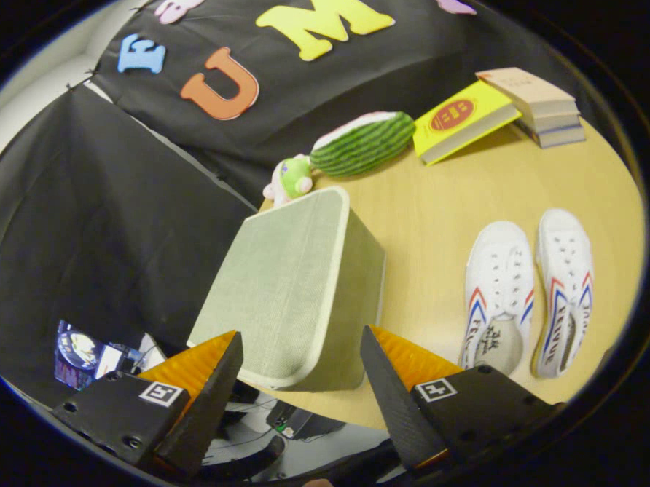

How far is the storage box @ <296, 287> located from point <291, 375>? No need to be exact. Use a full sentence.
The direct distance between the storage box @ <296, 287> and point <291, 375> works out to 4 in.
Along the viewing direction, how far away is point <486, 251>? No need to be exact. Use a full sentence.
From the lens, point <486, 251> is about 10 in away.
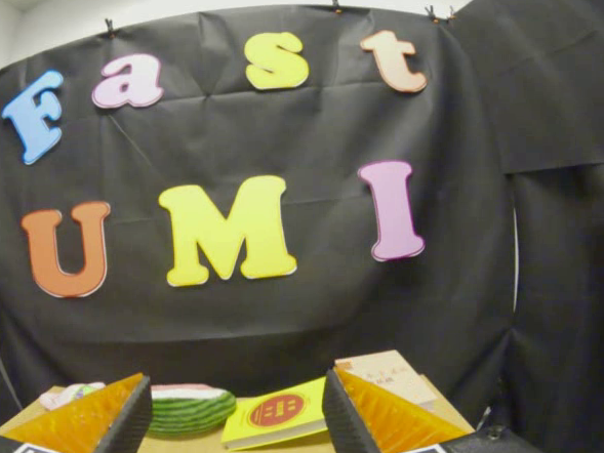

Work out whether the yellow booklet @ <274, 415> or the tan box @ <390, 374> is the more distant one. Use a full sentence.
Measured from the camera, the farther of the yellow booklet @ <274, 415> and the tan box @ <390, 374> is the tan box.
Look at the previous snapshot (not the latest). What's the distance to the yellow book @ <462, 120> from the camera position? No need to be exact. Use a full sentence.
The camera sees the yellow book @ <462, 120> at a depth of 14 in.
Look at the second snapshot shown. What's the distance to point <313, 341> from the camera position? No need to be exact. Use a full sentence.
Point <313, 341> is at a depth of 34 in.
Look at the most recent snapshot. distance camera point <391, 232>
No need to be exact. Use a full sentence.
The estimated depth of point <391, 232> from the camera is 35 in.
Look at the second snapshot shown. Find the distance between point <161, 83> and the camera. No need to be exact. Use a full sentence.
Point <161, 83> is at a depth of 32 in.
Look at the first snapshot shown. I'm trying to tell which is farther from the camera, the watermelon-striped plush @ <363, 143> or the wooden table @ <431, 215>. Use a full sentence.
Comparing the watermelon-striped plush @ <363, 143> with the wooden table @ <431, 215>, the object at greater depth is the watermelon-striped plush.
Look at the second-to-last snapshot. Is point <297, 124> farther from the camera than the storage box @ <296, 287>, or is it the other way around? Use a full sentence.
Comparing the storage box @ <296, 287> and point <297, 124>, the more distant object is point <297, 124>.
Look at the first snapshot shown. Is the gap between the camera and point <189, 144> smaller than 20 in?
No.
